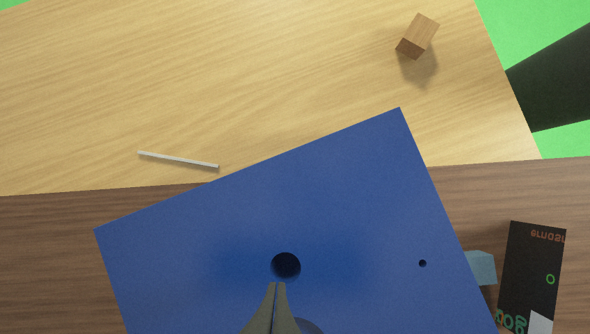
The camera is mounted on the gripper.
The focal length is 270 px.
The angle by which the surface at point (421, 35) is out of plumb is 90°.
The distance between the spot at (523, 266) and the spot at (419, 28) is 213 millimetres.
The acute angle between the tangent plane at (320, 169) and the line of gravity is 90°.
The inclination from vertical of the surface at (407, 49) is 0°.
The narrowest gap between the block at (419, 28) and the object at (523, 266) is 165 millimetres.
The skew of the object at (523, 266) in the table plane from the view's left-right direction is 78°.
